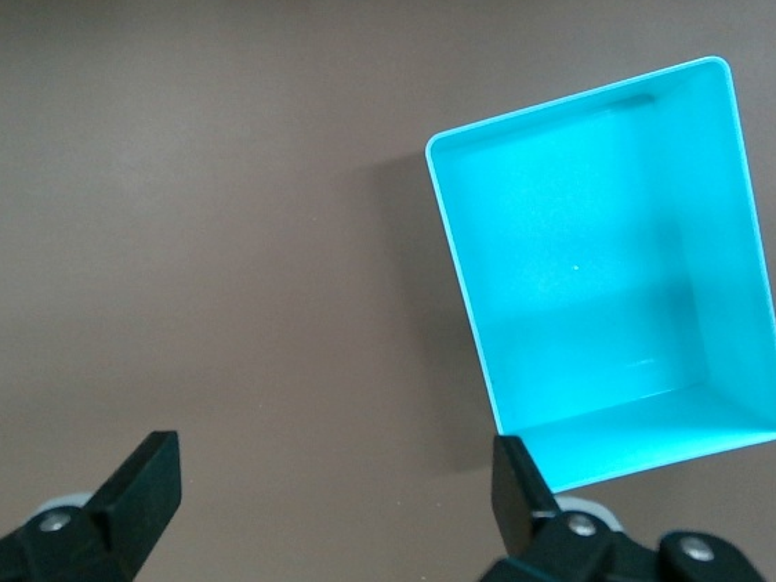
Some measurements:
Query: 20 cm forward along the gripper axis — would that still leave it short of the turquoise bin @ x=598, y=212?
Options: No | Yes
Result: Yes
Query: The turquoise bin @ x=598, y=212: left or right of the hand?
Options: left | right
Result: right
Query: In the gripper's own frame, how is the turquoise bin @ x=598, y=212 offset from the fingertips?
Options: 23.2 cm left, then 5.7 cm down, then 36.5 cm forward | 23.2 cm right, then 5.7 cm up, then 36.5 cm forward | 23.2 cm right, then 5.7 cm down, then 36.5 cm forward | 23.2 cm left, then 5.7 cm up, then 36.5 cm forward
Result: 23.2 cm right, then 5.7 cm up, then 36.5 cm forward
